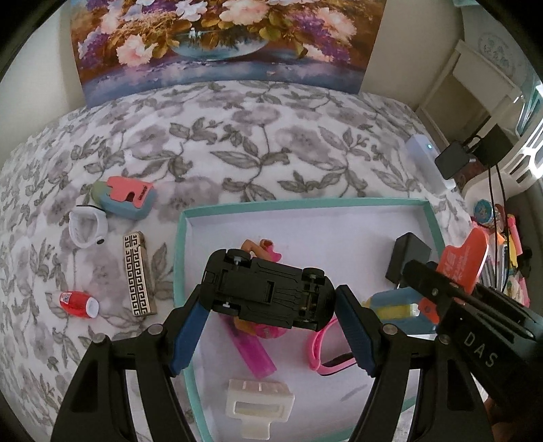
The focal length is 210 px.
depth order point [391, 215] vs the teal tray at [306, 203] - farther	Point [391, 215]
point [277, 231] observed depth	20cm
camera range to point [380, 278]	20cm
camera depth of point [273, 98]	29cm
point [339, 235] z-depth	21cm
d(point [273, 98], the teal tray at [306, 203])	22cm
